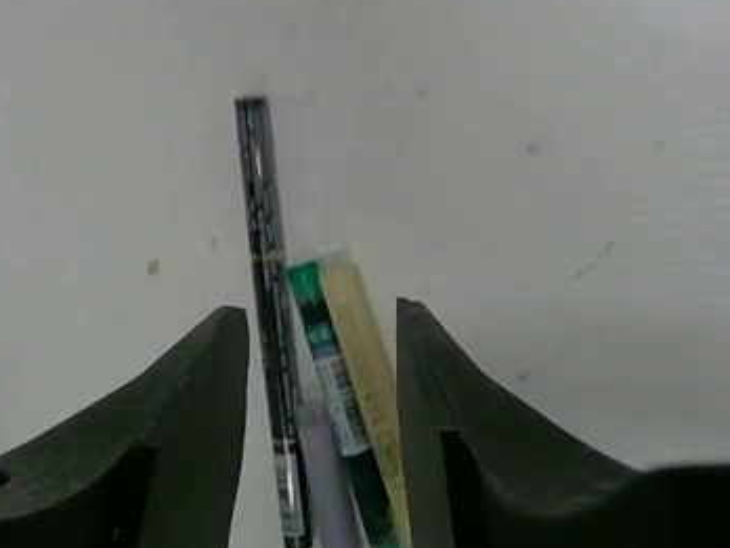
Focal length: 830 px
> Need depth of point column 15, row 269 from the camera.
Looks like 294 mm.
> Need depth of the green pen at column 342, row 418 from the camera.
Looks like 251 mm.
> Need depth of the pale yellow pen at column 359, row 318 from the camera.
Looks like 245 mm.
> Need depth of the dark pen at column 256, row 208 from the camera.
Looks like 253 mm.
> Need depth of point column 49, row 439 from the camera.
Looks like 89 mm.
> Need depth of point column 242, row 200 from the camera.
Looks like 258 mm.
